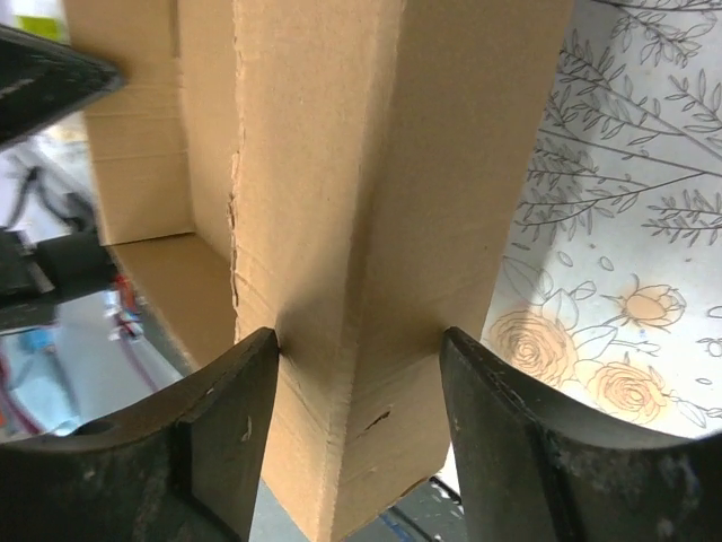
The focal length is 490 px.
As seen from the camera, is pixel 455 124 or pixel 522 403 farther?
pixel 455 124

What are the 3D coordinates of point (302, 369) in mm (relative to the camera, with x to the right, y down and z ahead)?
(-17, 28, 139)

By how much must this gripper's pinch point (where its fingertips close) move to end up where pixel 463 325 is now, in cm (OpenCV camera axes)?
(3.3, -0.3, 0.3)

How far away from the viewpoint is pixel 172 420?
0.08 m

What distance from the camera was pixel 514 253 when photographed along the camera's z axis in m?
0.21

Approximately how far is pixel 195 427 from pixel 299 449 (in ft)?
0.27

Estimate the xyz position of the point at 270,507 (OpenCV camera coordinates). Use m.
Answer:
(-0.081, 0.210, 0.429)

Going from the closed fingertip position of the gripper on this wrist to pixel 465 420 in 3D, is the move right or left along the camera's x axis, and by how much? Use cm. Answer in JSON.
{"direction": "right", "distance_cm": 2.5}

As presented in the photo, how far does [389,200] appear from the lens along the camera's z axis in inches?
4.21

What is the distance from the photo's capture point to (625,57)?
161mm

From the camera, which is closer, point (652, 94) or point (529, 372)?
point (652, 94)

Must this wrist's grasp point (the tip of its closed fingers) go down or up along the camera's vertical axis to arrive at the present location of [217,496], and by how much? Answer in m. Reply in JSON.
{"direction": "down", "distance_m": 0.021}

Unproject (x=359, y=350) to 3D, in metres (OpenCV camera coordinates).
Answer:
(0.000, 0.020, 0.123)

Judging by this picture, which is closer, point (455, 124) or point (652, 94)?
point (455, 124)

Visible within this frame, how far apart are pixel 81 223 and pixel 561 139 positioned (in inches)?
20.26

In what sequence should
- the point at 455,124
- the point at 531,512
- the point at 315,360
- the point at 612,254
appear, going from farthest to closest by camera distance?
the point at 612,254 → the point at 315,360 → the point at 455,124 → the point at 531,512

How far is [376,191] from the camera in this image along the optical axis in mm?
104

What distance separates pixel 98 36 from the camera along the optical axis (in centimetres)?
27.5

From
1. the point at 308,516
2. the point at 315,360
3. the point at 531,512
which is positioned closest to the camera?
the point at 531,512

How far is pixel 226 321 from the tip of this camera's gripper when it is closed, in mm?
144

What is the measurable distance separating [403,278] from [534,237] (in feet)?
0.33

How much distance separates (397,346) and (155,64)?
10.24 inches

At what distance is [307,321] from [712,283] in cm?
13.7

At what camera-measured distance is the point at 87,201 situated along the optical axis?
20.25 inches

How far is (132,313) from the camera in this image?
51.7cm

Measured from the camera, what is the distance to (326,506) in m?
0.15

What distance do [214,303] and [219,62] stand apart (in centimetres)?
13.8
